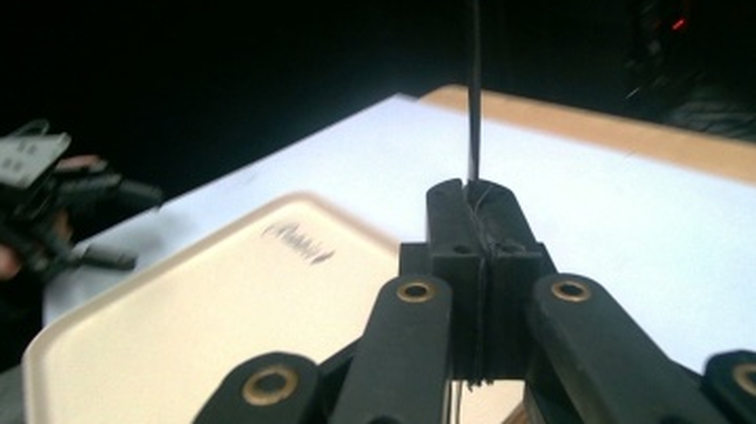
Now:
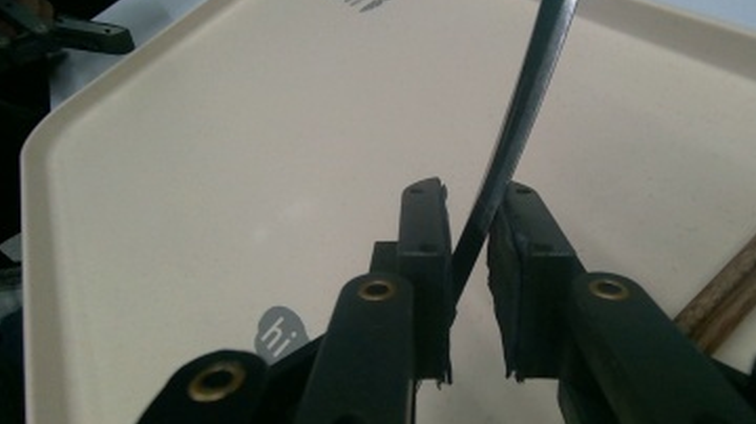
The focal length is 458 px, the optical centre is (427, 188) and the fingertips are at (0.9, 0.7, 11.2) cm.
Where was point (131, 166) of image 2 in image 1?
[126, 367]
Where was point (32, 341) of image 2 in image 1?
out of view
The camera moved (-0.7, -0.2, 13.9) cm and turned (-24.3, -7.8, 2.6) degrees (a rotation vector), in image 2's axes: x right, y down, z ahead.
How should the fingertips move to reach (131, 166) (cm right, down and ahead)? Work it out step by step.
Match in image 1: (126, 367)
Lens distortion: small
Corrected for the turn = (126, 367) rotated by (24.3, 7.8, -2.6) degrees = (229, 169)
Disparity in x = 229 - 131 = 98 px
Pixels from centre = 229 - 427 = -198 px
Depth = (focal length · move right - pixels from centre · move ahead) / disparity = (458 · (-0.7) - (-198) · 13.9) / 98 = (-320.6 - (-2752.2)) / 98 = 2431.6 / 98 = 24.8 cm
Right of the camera ≈ -16.2 cm
Down from the camera ≈ -1.2 cm
Offset = (right, down, depth) - fingertips = (-16.2, -1.2, 24.8) - (0.9, 0.7, 11.2) = (-17.1, -1.9, 13.6) cm
Between the fingers? no
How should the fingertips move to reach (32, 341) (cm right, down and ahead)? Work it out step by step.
Match in image 1: out of view, so can't triangulate
Depth ≈ 17.8 cm
Right of the camera ≈ -15.5 cm
Down from the camera ≈ 6.0 cm
Offset = (right, down, depth) - fingertips = (-15.5, 6.0, 17.8) - (0.9, 0.7, 11.2) = (-16.4, 5.3, 6.6) cm
Between the fingers? no
